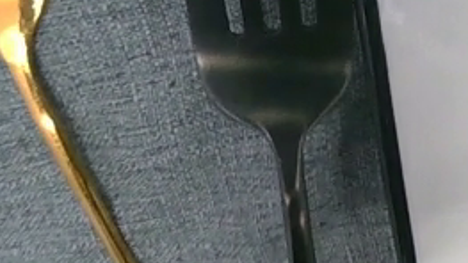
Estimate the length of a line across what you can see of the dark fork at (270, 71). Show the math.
True size ≈ 2.6 cm
Edge pixels: (202, 79), (352, 63)
Size in pixels = sqrt((352 - 202)^2 + (79 - 63)^2) = 151 px
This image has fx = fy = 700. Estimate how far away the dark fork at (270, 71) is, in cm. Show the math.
Depth = focal length * true size / size in pixels = 700 * 2.6 / 151 = 12.1 cm
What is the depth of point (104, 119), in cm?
14.6
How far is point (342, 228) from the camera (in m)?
0.163
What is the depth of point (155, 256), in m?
0.173
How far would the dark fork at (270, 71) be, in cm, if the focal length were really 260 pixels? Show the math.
Depth = focal length * true size / size in pixels = 260 * 2.6 / 151 = 4.5 cm
